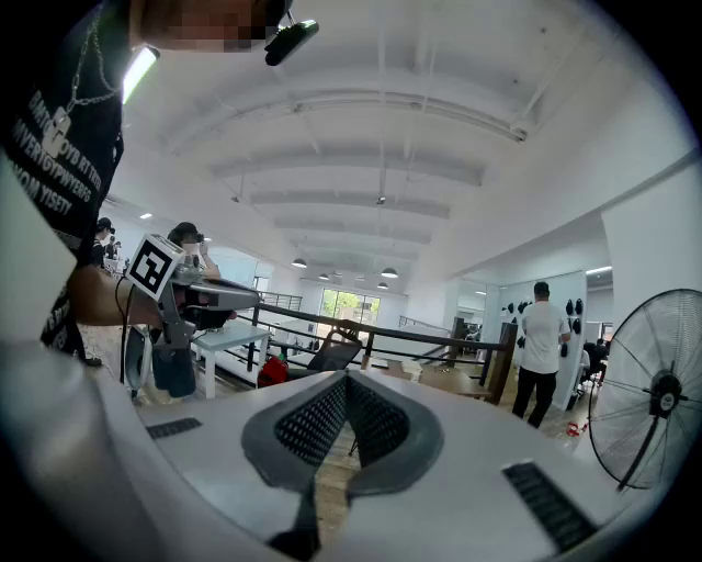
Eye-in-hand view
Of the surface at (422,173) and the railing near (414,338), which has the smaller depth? the railing near (414,338)
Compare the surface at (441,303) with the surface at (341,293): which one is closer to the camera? the surface at (441,303)
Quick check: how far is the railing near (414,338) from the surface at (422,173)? roughly 2.64 m
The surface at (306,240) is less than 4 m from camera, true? no
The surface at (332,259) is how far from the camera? roughly 6.17 m
